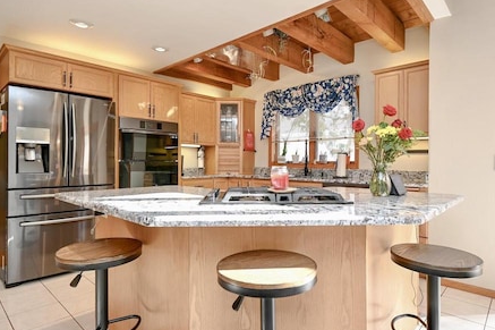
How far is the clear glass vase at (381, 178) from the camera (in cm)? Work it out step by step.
Opposite edges: (379, 164), (379, 196)
Physical size ≈ 19.3 cm
Size in the image = 196 − 164 = 32 px
Focal length ≈ 300 px
Distance from the camera = focal length × physical size / size in the image = 300 × 19.3 / 32 = 180.9 cm
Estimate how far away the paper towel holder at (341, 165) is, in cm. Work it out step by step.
Opposite edges: (342, 152), (340, 178)
Physical size ≈ 35.0 cm
Size in the image = √((342 − 340)² + (178 − 152)²) = 26 px
Distance from the camera = focal length × physical size / size in the image = 300 × 35.0 / 26 = 403.8 cm
